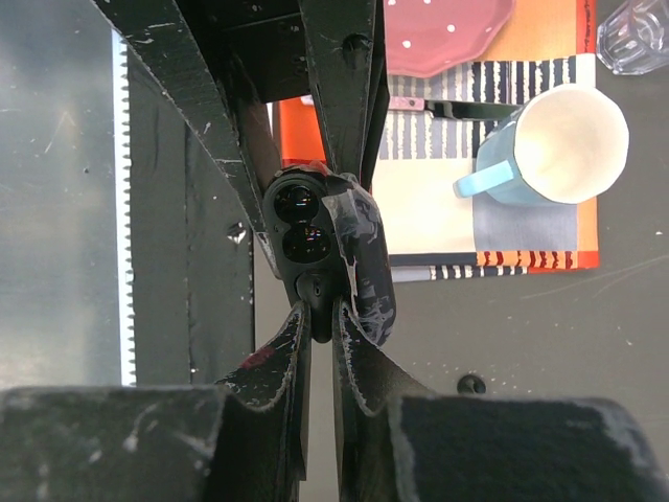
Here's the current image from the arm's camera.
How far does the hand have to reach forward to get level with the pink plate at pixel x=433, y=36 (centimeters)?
Approx. 32.0 cm.
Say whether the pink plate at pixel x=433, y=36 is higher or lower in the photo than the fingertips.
Higher.
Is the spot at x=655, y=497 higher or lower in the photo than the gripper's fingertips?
Lower.
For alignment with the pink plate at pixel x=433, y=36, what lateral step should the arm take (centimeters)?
Right: 9.7 cm.
